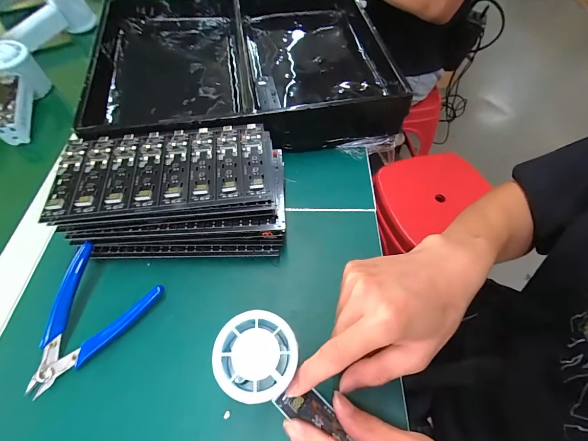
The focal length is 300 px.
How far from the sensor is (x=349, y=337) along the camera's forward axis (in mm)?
190

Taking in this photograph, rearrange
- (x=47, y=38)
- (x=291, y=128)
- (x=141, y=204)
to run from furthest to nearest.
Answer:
(x=47, y=38) > (x=291, y=128) > (x=141, y=204)

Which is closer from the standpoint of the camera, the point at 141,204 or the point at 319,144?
the point at 141,204

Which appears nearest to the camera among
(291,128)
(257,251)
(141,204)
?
(141,204)

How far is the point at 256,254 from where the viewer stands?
296 mm

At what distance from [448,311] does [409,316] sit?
36 mm

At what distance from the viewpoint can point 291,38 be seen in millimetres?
445

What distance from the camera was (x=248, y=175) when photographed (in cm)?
28.3

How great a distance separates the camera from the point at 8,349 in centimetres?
25.3

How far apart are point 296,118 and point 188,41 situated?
25.5 cm

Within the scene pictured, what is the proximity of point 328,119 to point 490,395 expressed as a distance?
34.8 centimetres

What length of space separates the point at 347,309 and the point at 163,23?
0.513m

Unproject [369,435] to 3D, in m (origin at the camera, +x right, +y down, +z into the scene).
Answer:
(0.047, 0.134, 0.188)

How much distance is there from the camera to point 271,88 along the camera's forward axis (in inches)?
15.32

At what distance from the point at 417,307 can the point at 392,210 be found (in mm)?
552

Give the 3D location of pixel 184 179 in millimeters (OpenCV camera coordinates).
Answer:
(-102, -39, 282)

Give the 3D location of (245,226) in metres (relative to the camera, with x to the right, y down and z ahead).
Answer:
(-0.044, 0.006, 0.278)

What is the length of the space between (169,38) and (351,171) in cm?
35.2

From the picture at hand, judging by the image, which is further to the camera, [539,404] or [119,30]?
[119,30]

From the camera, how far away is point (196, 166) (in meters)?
0.291

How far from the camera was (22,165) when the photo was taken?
1.414 feet

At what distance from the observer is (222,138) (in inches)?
12.24

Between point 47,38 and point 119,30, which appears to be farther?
point 47,38
